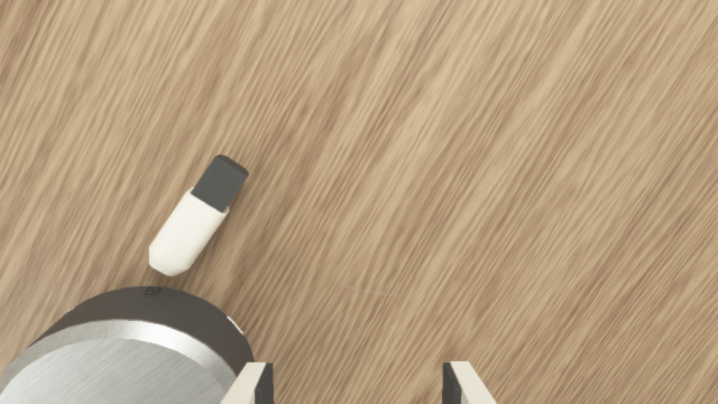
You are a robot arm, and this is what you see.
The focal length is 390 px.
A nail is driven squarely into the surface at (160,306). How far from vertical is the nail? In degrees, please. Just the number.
90
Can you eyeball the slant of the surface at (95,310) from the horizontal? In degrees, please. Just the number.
90
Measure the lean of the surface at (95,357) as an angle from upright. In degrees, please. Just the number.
90
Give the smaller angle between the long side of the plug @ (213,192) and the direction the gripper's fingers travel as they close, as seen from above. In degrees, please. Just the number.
54
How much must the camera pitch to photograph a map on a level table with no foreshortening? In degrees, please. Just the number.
16
